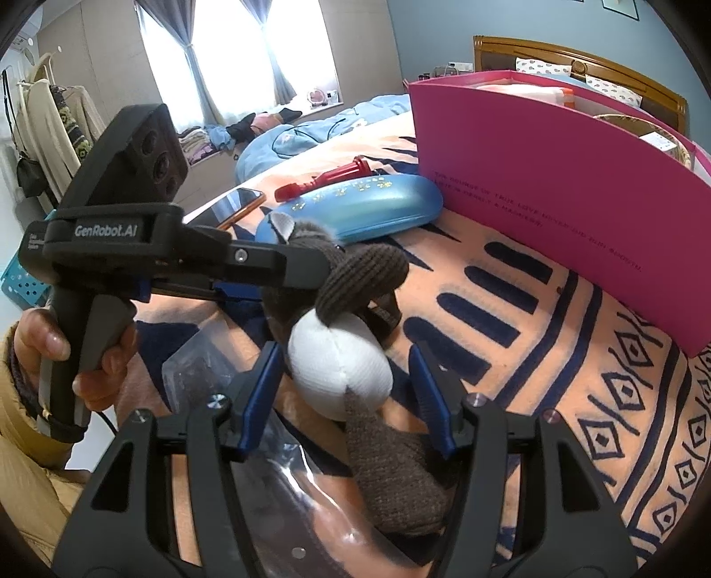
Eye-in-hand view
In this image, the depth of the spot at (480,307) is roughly 144 millimeters.
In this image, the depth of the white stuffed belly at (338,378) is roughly 92 millimeters.
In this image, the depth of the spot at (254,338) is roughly 164 millimeters.
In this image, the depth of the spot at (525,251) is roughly 162 millimeters.
